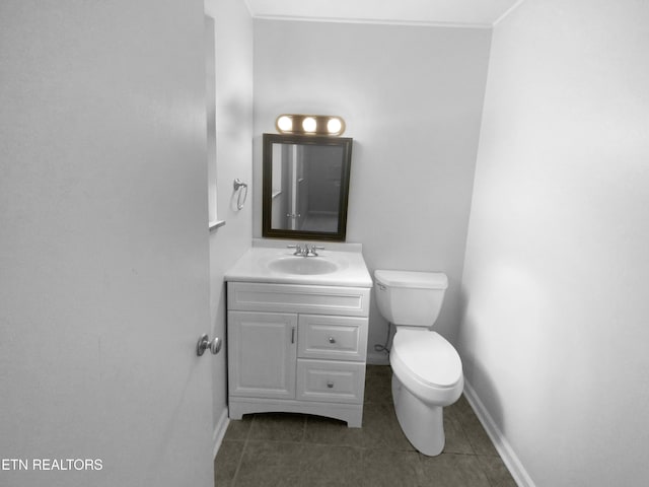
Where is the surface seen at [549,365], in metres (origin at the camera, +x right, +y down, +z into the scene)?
(0.94, 0.51, 1.47)

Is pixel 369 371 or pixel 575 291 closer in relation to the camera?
pixel 575 291

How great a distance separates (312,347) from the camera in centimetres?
190

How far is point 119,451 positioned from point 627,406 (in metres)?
1.37

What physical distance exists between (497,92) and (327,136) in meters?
1.03

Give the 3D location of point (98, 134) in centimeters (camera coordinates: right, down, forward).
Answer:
(-34, -16, 53)

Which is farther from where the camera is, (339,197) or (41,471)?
(339,197)

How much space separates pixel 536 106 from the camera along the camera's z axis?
1.63 m

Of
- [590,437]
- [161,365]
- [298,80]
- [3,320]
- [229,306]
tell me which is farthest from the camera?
[298,80]

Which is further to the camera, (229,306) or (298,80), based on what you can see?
(298,80)

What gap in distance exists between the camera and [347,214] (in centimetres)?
239

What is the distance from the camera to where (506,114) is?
193 cm

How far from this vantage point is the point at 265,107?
7.40 feet

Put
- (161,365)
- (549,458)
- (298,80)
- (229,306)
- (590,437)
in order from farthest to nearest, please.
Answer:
(298,80), (229,306), (549,458), (590,437), (161,365)

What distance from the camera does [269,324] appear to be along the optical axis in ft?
6.14

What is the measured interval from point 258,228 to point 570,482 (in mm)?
2030

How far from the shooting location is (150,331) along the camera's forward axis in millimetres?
702

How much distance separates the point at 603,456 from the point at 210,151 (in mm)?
1869

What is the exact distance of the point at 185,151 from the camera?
806 mm

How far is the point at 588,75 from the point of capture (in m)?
1.30

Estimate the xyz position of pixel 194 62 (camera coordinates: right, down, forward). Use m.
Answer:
(-0.31, -0.43, 0.83)

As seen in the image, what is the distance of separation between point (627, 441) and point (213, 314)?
62.8 inches

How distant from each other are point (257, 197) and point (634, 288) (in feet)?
6.48
